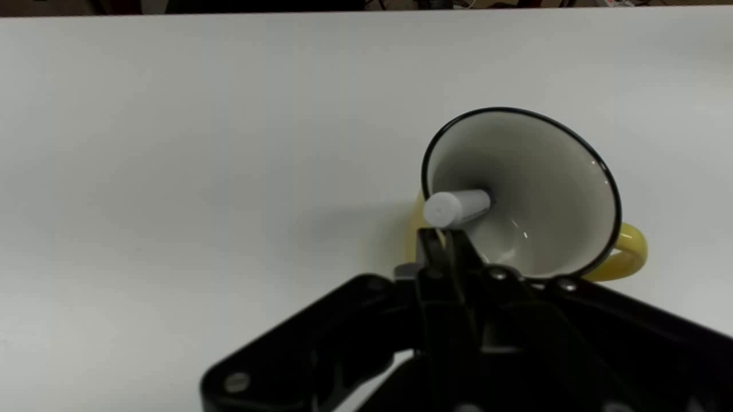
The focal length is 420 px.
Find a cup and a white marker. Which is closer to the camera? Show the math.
Cup: at (551, 229), depth ≈ 24.5 cm
White marker: at (451, 208), depth ≈ 17.9 cm
Comparison: 17.9 < 24.5
Answer: white marker
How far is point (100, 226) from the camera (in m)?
0.265
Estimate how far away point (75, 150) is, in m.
0.288
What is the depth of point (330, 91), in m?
0.330
